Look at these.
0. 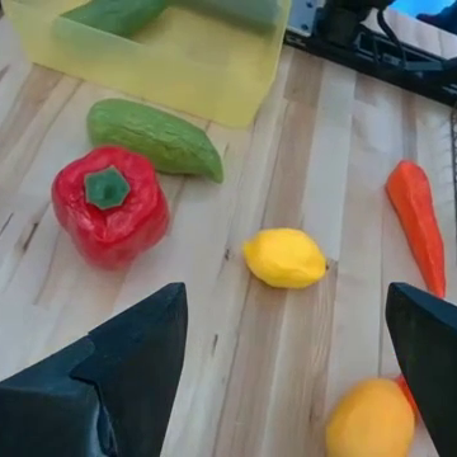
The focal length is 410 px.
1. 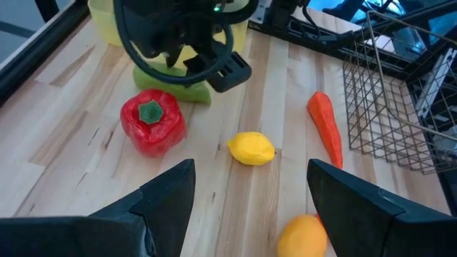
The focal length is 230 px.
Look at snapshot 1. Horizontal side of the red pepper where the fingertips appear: right
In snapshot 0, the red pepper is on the left.
